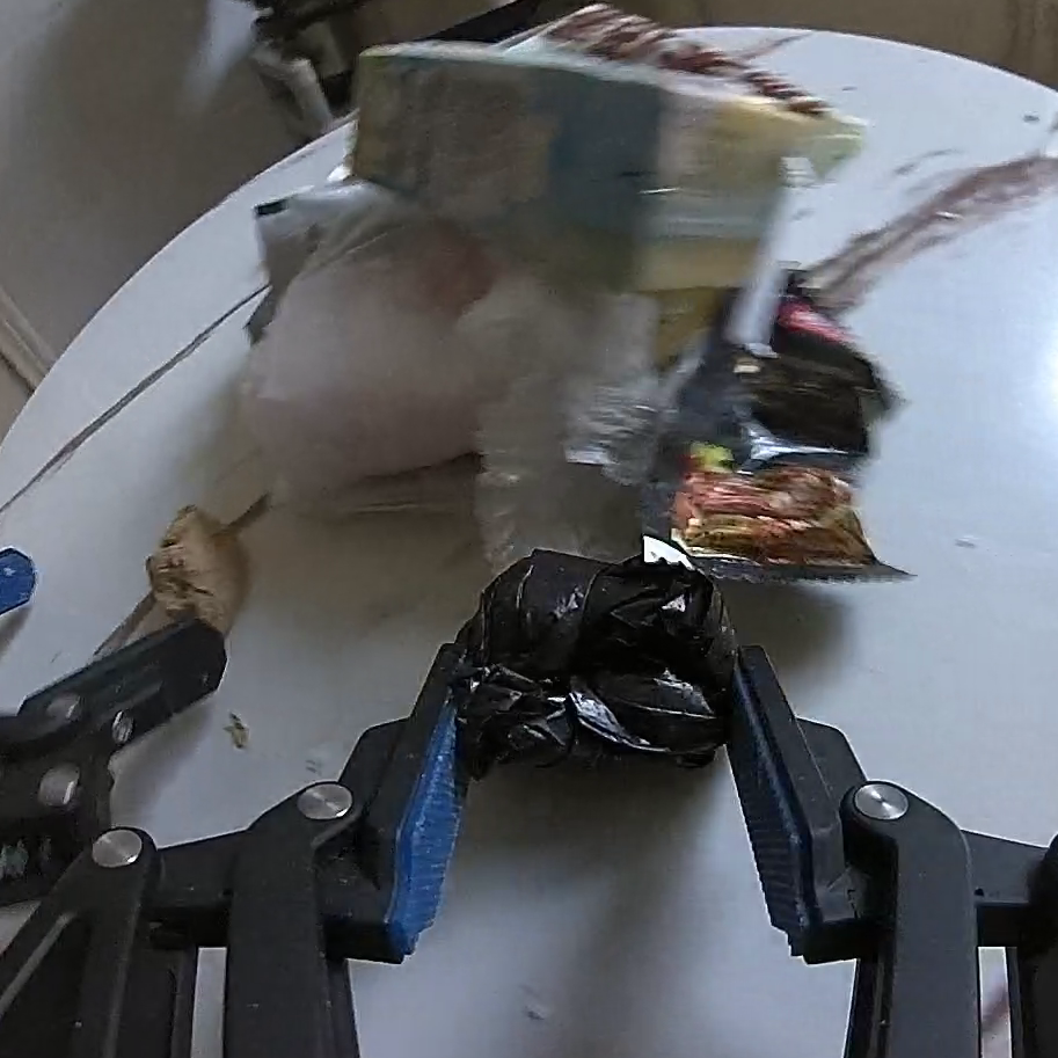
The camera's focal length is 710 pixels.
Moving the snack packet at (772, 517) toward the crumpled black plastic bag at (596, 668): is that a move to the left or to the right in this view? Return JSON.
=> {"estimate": "left"}
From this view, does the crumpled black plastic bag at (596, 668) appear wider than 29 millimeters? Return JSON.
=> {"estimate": true}
